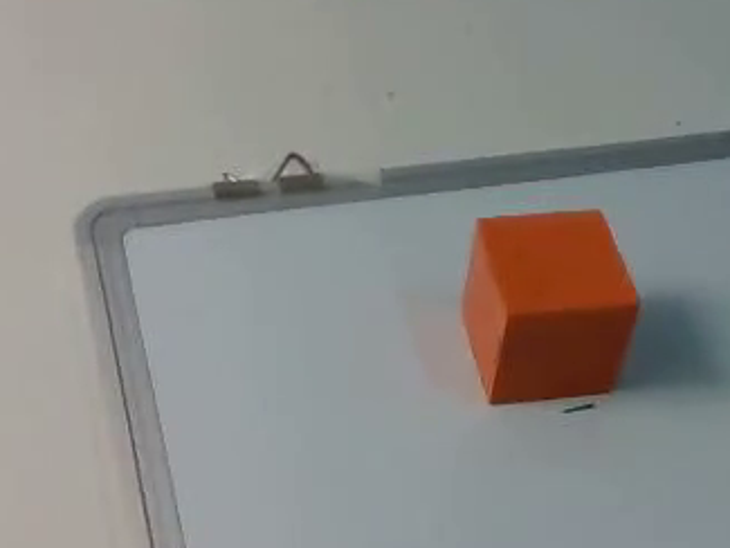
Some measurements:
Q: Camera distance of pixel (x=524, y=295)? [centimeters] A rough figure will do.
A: about 47 centimeters
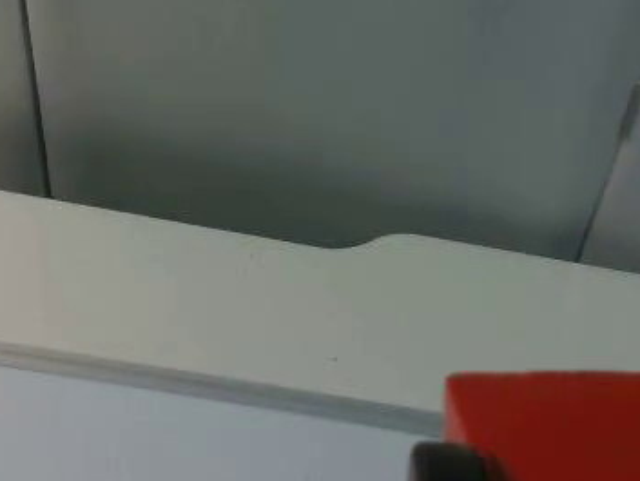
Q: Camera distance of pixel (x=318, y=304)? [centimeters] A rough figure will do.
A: about 71 centimeters
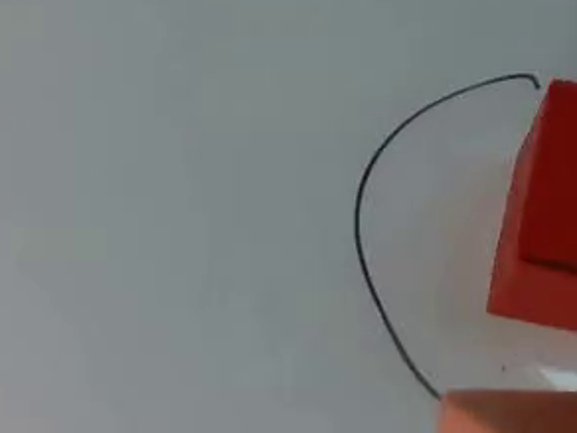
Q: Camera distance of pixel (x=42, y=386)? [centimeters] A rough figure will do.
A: about 34 centimeters
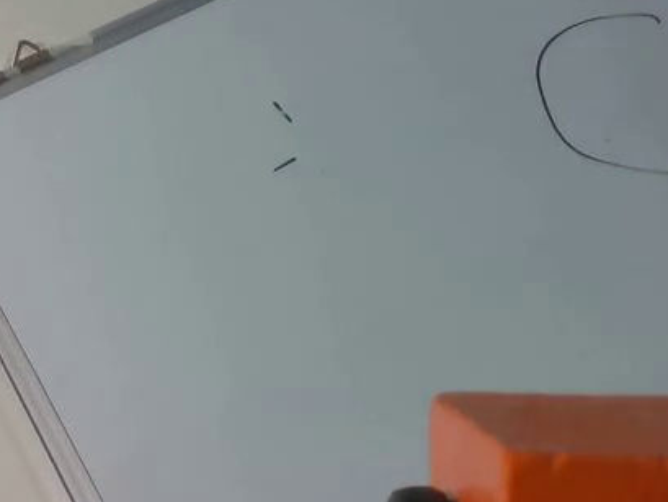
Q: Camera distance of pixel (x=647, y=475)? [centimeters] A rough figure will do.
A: about 9 centimeters
